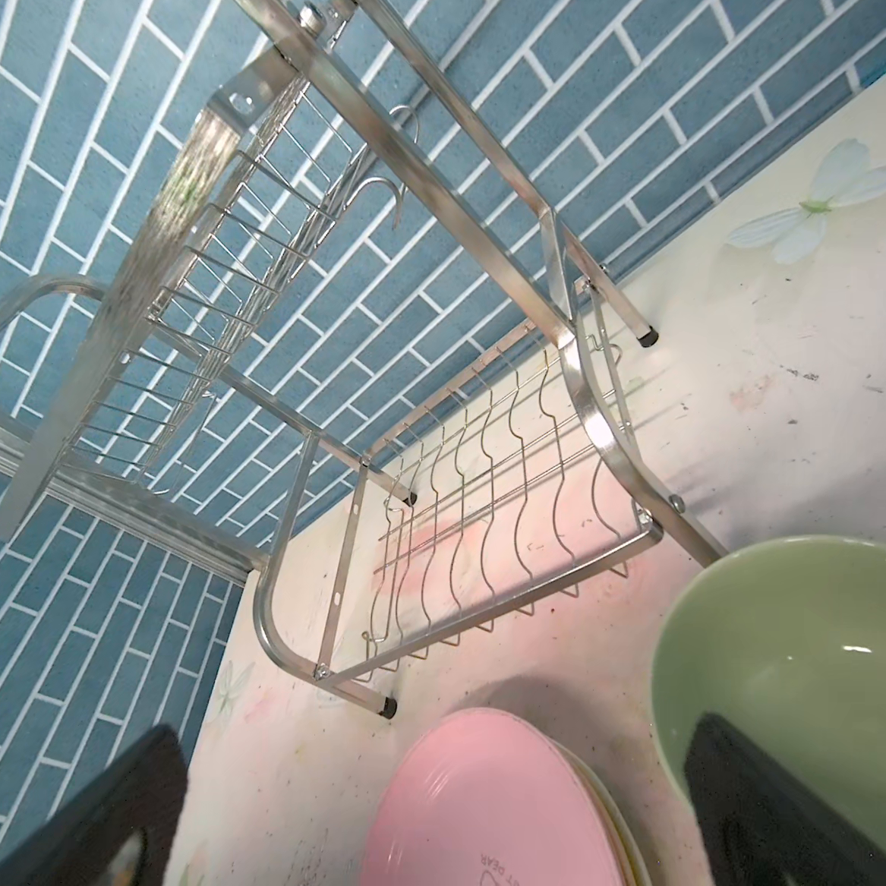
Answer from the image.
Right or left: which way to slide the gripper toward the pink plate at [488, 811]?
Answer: Right.
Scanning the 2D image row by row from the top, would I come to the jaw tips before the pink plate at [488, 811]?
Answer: Yes.
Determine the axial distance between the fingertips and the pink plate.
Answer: 130 mm.
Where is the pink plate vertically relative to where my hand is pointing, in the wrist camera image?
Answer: Down by 245 mm.
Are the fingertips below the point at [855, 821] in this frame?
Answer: No.
